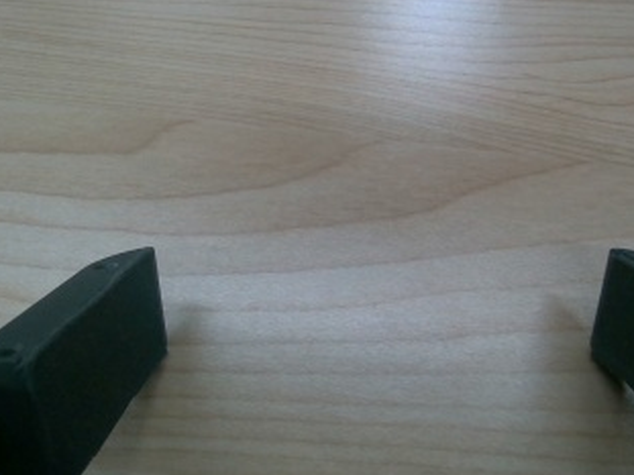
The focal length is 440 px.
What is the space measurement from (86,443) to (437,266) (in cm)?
7.6

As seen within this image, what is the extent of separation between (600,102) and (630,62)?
0.071ft

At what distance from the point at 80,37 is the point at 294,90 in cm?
7.4

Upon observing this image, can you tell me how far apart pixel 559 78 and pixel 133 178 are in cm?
12.5

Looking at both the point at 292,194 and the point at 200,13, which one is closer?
the point at 292,194

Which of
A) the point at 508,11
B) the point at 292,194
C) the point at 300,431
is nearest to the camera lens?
the point at 300,431

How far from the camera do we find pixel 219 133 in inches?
4.88

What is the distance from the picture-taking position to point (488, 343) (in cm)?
9.5

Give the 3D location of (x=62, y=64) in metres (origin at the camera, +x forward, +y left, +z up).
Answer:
(0.139, 0.078, 0.053)

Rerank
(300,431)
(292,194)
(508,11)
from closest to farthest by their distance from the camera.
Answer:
(300,431)
(292,194)
(508,11)

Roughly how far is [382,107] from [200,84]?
0.05 meters

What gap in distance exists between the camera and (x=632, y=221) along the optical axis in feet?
0.35

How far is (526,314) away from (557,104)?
6.6 centimetres

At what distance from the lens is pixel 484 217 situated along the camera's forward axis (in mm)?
108

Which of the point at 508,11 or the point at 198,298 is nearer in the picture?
the point at 198,298

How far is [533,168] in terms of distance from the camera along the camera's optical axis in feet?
0.38

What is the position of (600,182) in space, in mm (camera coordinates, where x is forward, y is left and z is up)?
(112, -74, 14)

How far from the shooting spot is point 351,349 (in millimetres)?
96

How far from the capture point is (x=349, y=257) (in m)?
0.10

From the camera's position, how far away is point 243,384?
94mm

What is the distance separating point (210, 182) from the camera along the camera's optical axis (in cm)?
11.7

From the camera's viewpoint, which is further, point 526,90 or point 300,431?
point 526,90

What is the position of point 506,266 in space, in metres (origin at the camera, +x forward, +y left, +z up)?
(0.103, -0.045, -0.007)
